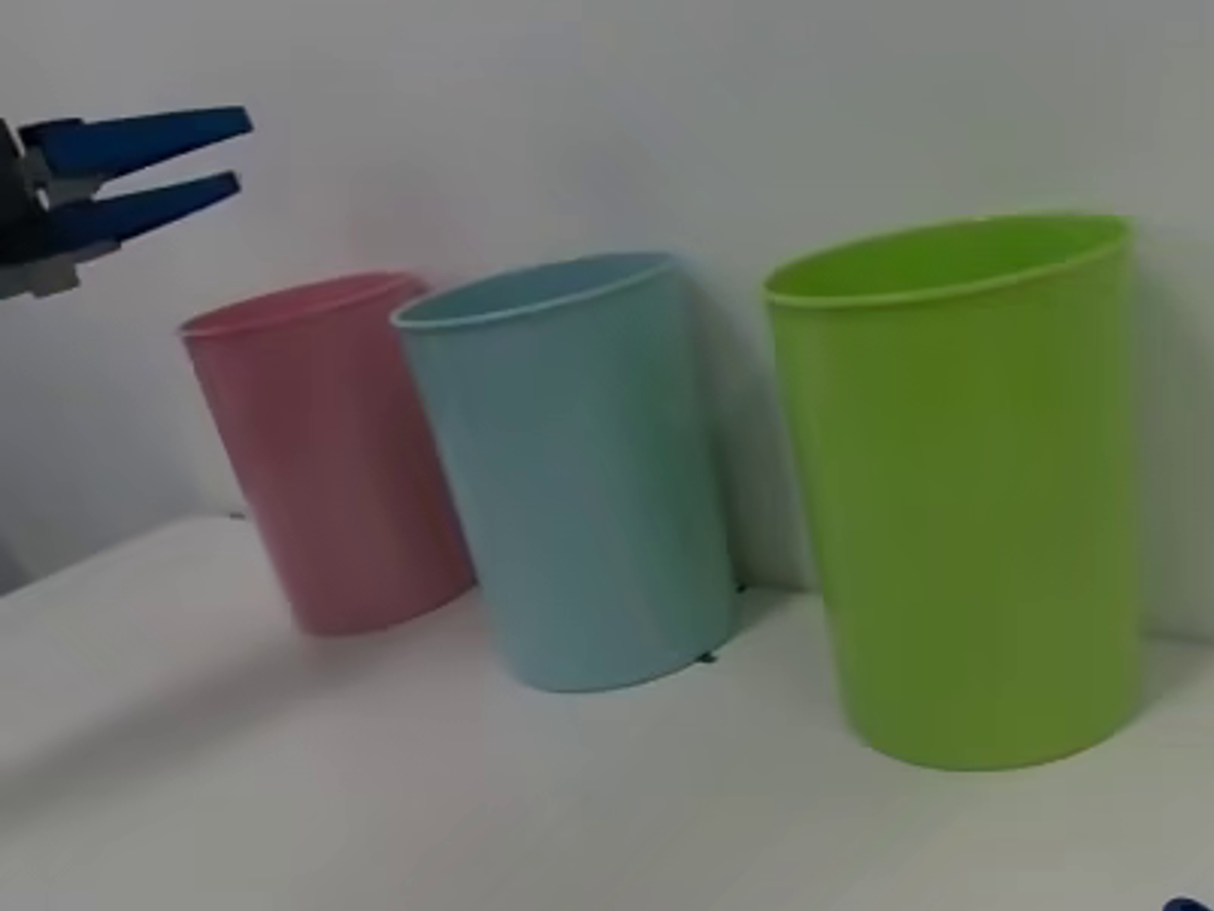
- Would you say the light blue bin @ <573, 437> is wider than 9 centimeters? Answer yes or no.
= Yes.
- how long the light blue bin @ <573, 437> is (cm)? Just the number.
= 25.0
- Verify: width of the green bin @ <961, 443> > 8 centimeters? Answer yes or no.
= Yes.
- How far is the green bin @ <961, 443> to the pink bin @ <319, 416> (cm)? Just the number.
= 44.1
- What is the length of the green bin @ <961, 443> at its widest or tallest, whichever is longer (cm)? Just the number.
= 24.9
